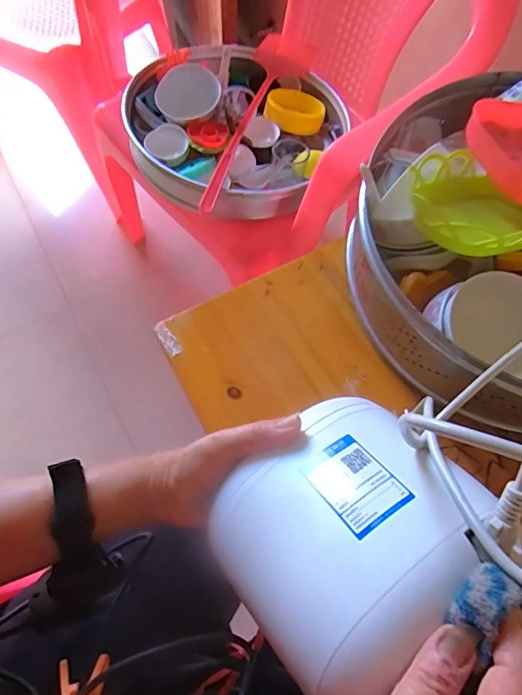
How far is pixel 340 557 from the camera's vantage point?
280mm

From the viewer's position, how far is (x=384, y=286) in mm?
439

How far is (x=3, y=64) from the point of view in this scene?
3.948 ft

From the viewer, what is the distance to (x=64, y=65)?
0.875 meters

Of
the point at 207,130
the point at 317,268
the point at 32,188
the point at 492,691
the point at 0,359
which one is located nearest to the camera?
the point at 492,691

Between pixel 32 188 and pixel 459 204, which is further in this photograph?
pixel 32 188

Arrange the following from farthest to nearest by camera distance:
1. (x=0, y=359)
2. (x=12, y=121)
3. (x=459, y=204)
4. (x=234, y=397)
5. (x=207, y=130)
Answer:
(x=12, y=121)
(x=0, y=359)
(x=207, y=130)
(x=234, y=397)
(x=459, y=204)

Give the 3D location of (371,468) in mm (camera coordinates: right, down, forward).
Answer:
(73, 80, 314)

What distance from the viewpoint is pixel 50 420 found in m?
1.053

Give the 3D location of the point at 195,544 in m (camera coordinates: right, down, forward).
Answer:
(-0.060, 0.180, 0.433)

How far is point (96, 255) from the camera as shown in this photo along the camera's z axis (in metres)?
1.208

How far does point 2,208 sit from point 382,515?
4.292 ft

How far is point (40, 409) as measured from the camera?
106.2cm

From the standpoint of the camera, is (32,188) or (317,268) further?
(32,188)

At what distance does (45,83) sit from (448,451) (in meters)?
0.962

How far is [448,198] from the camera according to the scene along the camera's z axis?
43.7 centimetres

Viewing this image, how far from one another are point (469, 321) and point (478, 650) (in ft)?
0.946

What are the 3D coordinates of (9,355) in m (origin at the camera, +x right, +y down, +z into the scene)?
(-0.581, 0.019, 1.093)

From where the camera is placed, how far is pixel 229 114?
2.404ft

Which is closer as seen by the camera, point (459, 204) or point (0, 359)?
point (459, 204)

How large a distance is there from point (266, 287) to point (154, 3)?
846 millimetres

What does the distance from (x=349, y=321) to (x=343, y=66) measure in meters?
0.568

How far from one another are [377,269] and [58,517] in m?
0.335
